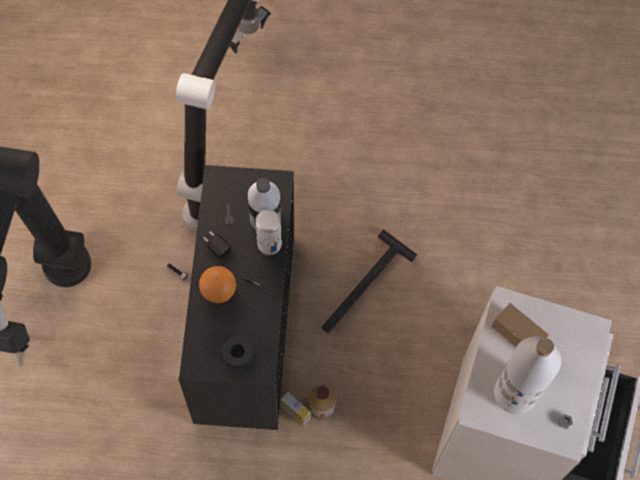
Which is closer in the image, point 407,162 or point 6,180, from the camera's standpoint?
point 6,180

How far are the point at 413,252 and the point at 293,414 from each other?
529mm

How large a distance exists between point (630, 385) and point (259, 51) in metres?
1.378

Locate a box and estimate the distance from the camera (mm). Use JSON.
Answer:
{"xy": [516, 326], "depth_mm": 2351}

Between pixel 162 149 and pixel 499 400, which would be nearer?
pixel 499 400

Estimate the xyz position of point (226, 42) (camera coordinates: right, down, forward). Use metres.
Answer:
(-0.219, -0.464, 2.706)

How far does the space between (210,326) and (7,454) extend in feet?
2.181

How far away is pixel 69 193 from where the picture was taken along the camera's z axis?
3.054 metres

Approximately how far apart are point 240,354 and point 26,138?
1.026m

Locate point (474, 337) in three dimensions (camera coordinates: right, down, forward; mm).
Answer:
(355, 224, 2652)

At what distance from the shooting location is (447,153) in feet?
10.241

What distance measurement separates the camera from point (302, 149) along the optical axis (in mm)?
3118

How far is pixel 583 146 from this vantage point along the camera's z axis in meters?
3.137

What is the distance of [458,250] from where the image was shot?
300.9 cm

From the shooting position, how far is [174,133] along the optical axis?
313.1cm

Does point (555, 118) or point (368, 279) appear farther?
point (555, 118)

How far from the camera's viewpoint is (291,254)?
2.985 meters

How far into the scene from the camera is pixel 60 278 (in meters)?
2.921

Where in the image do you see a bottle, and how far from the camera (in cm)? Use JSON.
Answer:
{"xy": [527, 375], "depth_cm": 211.5}
